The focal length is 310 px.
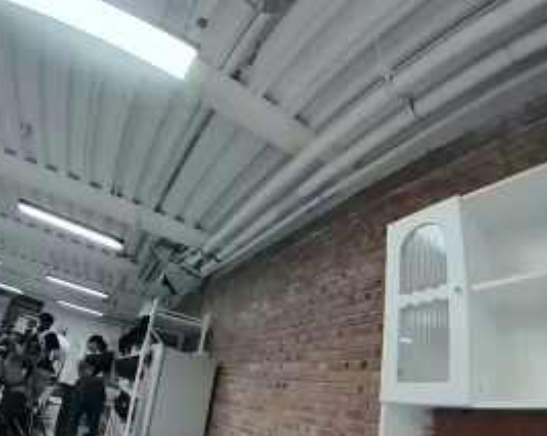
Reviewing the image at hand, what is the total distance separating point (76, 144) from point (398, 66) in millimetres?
2759

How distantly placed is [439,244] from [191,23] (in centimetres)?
176.8

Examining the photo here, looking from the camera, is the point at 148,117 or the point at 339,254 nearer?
the point at 339,254

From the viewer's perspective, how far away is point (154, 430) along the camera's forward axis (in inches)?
84.83

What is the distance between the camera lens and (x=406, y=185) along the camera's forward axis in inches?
66.43

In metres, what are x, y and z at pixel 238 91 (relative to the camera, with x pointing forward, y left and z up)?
(1.975, 0.224, 0.807)

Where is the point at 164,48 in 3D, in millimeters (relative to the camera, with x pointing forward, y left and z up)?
(1439, 521, 828)

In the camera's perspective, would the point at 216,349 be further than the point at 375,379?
Yes

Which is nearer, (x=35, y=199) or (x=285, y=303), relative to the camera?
(x=285, y=303)

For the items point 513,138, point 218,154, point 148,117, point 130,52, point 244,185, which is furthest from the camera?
point 244,185

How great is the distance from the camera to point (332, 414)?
1.347 meters

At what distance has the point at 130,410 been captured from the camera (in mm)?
2501

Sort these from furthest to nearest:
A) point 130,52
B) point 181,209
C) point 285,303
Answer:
1. point 181,209
2. point 285,303
3. point 130,52

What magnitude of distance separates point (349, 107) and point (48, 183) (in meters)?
3.180

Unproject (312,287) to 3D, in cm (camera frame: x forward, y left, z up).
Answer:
(201.6, -25.8, -46.0)

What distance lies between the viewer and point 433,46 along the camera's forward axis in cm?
152.9

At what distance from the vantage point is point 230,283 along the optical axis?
11.116 ft

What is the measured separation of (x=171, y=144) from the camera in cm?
255.8

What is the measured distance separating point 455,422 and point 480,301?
0.482 meters

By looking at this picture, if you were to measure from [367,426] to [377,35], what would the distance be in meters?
1.968

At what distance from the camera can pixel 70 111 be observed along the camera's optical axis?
7.903 ft

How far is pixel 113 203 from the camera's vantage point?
3391 millimetres

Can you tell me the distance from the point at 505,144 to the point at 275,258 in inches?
75.64
